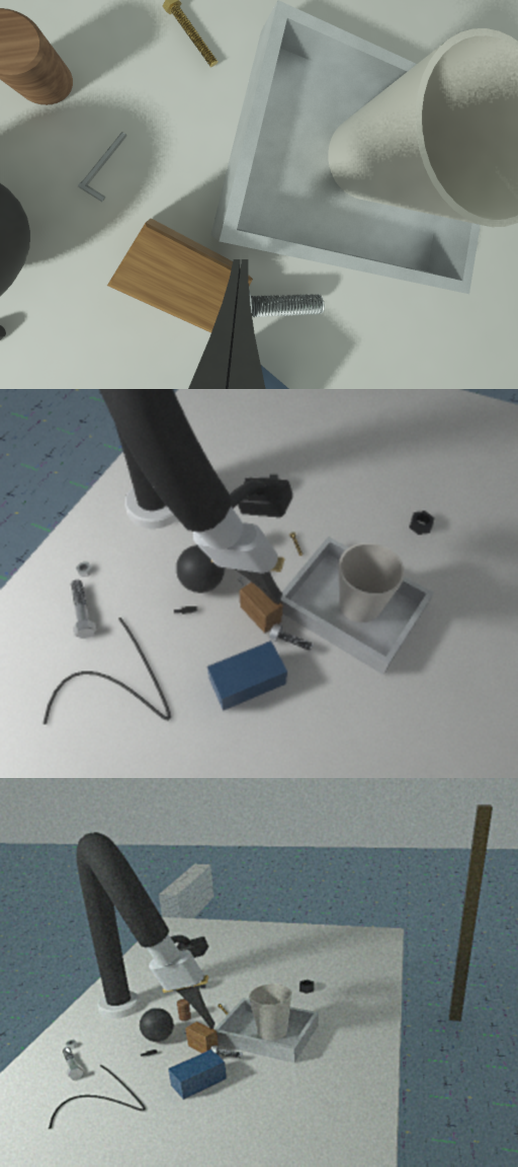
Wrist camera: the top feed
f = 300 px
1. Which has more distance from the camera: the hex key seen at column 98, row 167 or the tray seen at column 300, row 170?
tray
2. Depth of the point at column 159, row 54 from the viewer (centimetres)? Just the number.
17.3
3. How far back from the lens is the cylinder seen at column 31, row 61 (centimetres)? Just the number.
12.0
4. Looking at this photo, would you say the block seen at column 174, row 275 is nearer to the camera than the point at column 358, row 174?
Yep.
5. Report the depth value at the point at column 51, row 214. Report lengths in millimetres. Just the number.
155
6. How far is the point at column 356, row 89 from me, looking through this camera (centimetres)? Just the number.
20.7
